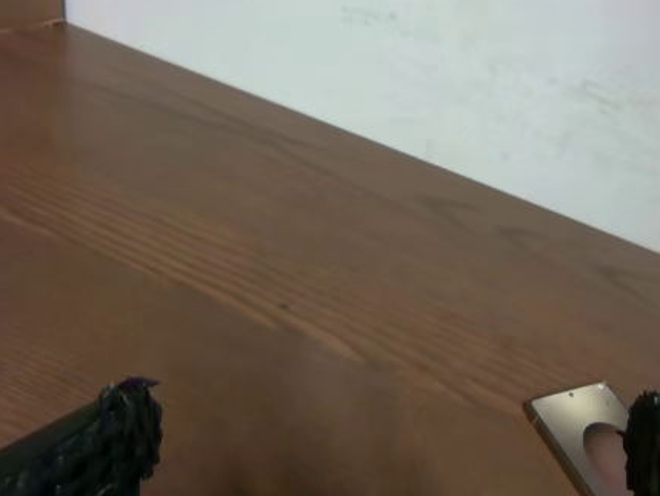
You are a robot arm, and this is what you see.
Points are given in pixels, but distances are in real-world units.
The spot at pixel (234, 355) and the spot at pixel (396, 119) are 0.38 metres apart.
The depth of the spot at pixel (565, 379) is 0.35 metres.
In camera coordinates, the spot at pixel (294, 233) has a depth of 0.42 metres.
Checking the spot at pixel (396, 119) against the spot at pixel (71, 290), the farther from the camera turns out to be the spot at pixel (396, 119).
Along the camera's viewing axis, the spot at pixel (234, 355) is 0.31 metres out.
